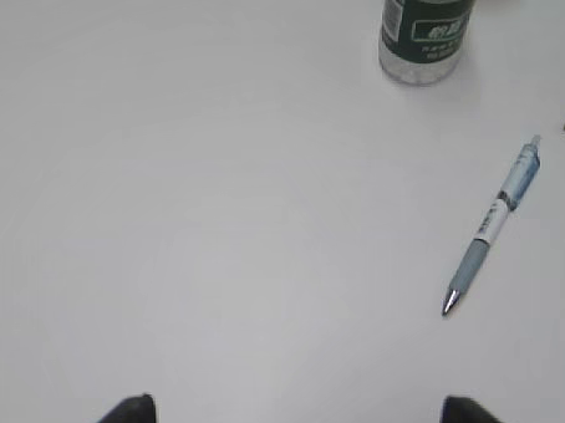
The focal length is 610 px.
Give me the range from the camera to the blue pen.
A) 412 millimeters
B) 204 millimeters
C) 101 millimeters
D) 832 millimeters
A)
